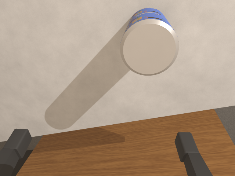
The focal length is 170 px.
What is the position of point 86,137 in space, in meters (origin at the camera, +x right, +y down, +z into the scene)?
(-0.161, 0.262, 0.894)

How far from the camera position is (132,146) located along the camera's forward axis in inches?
29.51

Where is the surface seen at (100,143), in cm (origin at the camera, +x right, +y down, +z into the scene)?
(-8.5, 27.0, 82.6)

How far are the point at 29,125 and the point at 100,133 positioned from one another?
1.547 ft

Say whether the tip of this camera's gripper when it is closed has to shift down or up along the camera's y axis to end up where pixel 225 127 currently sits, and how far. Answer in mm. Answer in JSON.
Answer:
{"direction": "down", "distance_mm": 299}

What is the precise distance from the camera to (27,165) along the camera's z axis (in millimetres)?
859

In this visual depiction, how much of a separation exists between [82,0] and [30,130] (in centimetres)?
37.3

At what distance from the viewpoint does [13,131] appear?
0.110 meters

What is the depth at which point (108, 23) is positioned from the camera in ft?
0.981

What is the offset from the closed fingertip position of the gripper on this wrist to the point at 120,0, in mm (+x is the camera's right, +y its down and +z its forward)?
(15, -176, 162)

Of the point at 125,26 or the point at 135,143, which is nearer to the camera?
the point at 125,26

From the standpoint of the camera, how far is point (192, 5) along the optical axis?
0.268 meters

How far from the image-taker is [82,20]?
0.993 feet

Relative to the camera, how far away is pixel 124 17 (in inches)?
11.45

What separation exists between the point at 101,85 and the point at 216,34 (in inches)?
9.15

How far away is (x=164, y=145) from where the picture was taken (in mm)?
700

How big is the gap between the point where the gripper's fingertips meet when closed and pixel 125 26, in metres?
0.231

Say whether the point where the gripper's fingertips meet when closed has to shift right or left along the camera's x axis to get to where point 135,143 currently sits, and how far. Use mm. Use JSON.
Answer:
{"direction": "right", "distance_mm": 89}

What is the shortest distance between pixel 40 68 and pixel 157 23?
28.1cm

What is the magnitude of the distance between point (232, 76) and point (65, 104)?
0.355 metres

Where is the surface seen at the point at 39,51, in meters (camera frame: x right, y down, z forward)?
(-0.157, -0.074, 0.345)

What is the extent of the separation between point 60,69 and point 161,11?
224mm

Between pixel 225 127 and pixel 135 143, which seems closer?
pixel 135 143

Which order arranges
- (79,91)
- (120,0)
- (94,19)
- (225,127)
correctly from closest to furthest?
(120,0) → (94,19) → (79,91) → (225,127)

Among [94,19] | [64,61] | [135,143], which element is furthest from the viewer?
[135,143]

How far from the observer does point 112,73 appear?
34.8cm
